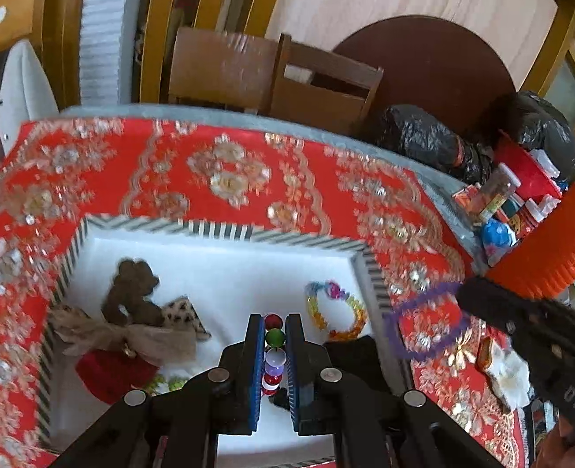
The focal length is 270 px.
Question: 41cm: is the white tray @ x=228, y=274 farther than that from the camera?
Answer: nope

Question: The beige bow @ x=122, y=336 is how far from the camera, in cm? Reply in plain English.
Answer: Seen from the camera, the beige bow @ x=122, y=336 lies at a depth of 17.1cm.

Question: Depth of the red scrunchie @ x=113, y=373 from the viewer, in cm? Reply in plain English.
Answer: Along the camera's viewing axis, the red scrunchie @ x=113, y=373 is 14.8cm out.

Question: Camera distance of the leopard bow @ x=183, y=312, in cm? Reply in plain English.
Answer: From the lens, the leopard bow @ x=183, y=312 is about 22.7cm away.

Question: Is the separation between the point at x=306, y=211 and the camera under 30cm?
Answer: nope

